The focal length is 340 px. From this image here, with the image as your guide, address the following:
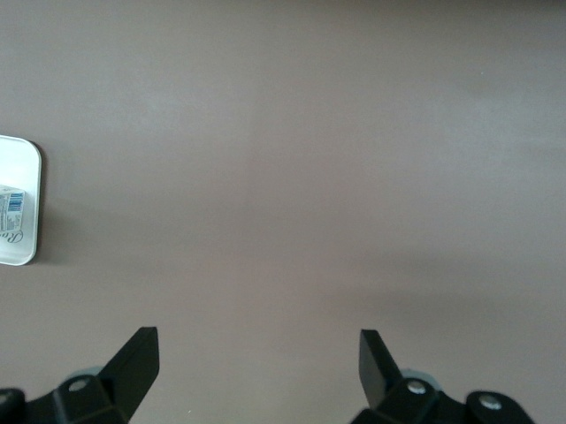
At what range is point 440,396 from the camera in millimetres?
105

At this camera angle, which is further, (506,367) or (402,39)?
(506,367)

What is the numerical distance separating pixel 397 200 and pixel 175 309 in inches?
16.94

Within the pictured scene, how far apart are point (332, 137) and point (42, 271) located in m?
0.56

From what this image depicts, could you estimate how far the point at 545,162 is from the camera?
0.56 m

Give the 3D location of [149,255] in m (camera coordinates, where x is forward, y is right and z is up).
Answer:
(0.594, -0.237, -0.074)

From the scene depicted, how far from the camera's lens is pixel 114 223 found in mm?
587

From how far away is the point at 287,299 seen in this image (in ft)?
1.97

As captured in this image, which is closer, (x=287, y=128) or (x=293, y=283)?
(x=287, y=128)

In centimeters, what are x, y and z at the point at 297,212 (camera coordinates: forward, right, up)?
(57.7, 2.1, 0.2)

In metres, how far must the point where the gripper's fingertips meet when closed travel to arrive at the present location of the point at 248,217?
0.42

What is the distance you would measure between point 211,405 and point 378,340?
61.2 centimetres

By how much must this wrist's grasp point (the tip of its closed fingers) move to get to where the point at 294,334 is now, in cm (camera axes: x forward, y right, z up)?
(44.5, 2.7, -15.6)

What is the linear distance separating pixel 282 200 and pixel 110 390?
0.47 m

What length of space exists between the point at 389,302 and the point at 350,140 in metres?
0.29

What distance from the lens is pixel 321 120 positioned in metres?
0.56

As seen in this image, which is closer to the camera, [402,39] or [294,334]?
[402,39]

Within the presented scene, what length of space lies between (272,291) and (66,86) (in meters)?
0.48

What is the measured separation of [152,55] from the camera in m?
0.55

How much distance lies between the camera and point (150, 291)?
603mm

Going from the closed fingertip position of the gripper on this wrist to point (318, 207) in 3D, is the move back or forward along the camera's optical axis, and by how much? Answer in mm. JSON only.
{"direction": "forward", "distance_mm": 411}

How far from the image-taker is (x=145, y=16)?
1.762 ft

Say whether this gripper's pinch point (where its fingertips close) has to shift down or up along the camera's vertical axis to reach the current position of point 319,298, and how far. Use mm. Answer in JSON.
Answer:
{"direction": "down", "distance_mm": 89}

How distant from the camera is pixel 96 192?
580 millimetres

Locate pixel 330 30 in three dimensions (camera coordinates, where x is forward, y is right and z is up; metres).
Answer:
(0.535, 0.071, 0.288)
